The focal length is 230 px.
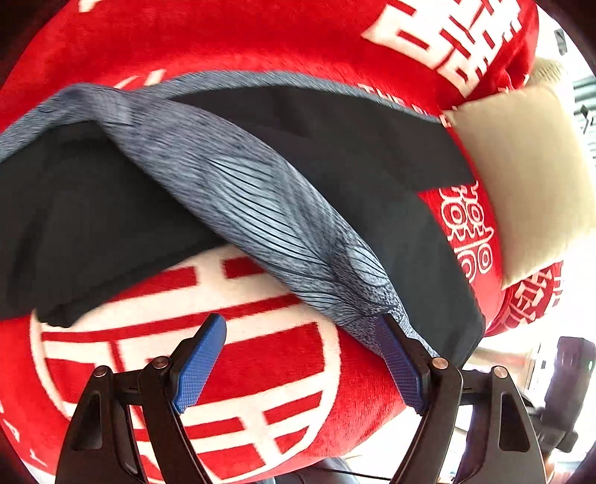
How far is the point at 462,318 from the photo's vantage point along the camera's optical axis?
0.221m

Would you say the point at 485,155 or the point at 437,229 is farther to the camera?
the point at 485,155

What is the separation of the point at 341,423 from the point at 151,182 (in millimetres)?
256

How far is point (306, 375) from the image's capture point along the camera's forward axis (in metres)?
0.162

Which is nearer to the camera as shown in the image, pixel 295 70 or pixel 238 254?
pixel 238 254

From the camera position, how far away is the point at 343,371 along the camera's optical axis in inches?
6.87

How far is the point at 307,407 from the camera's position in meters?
0.157

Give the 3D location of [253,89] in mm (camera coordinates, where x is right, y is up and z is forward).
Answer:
(-48, 168, 191)

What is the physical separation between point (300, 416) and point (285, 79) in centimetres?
33.1

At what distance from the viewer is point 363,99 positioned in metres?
0.253

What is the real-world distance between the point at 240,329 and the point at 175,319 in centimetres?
4.7

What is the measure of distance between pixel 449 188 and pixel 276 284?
0.944ft

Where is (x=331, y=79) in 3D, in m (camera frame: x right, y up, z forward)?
(0.041, 0.230, 0.241)

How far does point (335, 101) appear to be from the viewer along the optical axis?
0.753 ft

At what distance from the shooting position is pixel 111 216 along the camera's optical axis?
0.416 feet

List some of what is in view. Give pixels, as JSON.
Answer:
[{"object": "red blanket", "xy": [261, 41]}, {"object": "beige pillow", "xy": [522, 179]}]

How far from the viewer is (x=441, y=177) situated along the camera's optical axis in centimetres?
27.8
